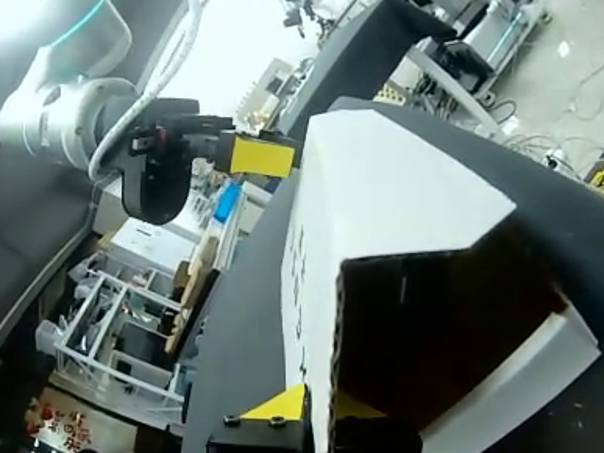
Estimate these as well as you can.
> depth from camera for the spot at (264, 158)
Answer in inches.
about 8.4 inches
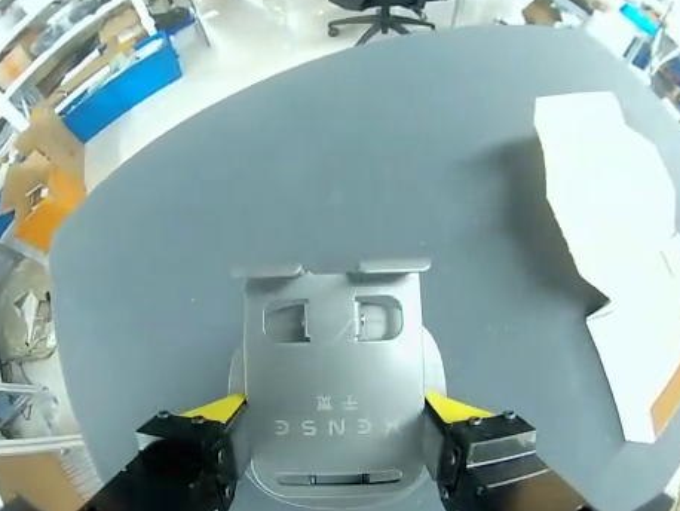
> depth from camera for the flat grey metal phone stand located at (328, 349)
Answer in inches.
about 4.1 inches
